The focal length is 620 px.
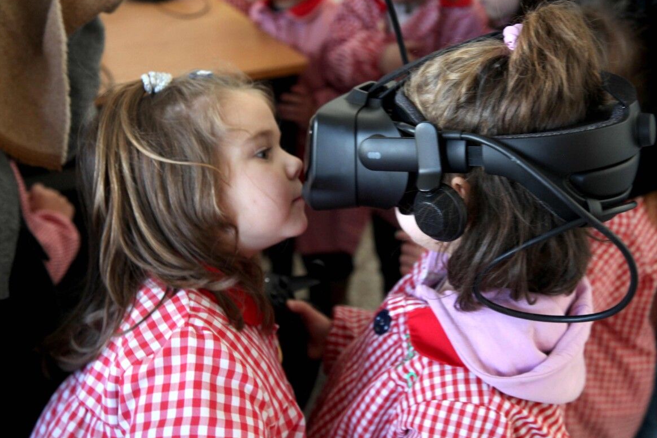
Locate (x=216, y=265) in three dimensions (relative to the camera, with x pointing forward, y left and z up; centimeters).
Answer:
(84, 15, -6)

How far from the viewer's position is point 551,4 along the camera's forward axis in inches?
27.3

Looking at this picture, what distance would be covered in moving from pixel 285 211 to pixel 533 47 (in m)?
0.40

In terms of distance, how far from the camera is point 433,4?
1520 millimetres

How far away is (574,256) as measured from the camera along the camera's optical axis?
0.75 meters

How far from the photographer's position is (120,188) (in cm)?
82

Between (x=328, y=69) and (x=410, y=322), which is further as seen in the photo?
(x=328, y=69)

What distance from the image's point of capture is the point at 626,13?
3.35 ft

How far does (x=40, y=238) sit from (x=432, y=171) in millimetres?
834

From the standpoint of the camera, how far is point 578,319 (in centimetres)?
63

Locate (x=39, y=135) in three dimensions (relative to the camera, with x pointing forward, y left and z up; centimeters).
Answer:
(90, 42, 12)

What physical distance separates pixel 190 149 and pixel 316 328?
43 cm

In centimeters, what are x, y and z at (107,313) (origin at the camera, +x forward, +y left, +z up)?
(85, 30, -13)

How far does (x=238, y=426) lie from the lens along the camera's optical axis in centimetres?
70

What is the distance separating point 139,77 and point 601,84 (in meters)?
0.97

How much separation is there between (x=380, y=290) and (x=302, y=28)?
0.86 metres

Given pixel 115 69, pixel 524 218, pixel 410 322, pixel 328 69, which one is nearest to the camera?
pixel 524 218

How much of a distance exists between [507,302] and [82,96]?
2.34 ft

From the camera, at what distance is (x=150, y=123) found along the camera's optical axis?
0.85 metres

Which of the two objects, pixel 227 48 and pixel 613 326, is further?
pixel 227 48

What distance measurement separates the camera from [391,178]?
66 centimetres

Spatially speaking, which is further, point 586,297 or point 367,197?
point 586,297

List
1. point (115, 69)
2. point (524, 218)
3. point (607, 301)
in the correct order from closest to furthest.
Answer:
point (524, 218) → point (607, 301) → point (115, 69)
